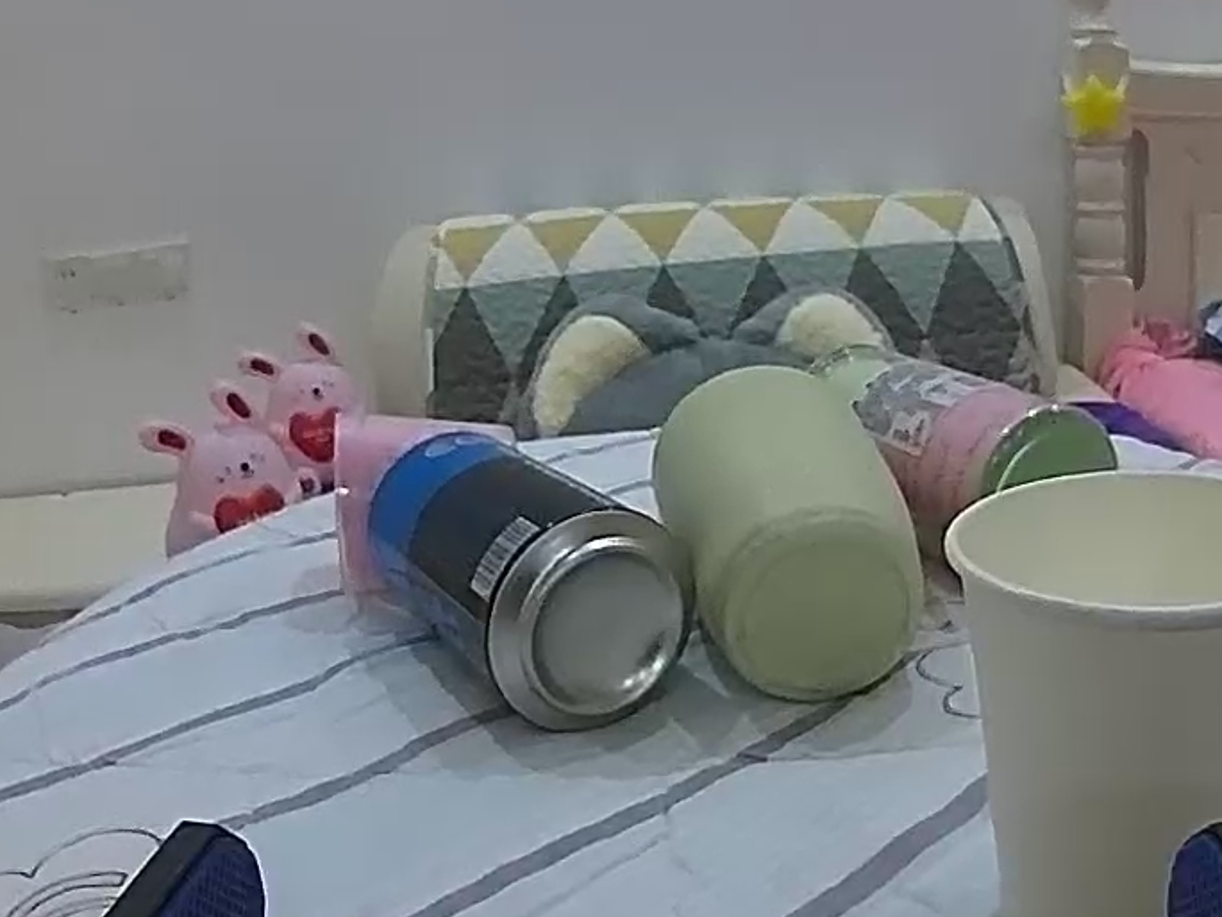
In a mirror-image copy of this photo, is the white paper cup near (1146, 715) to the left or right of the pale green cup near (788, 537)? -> left
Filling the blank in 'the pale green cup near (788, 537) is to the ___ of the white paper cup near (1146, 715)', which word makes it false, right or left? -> right
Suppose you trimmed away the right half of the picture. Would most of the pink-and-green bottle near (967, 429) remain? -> no
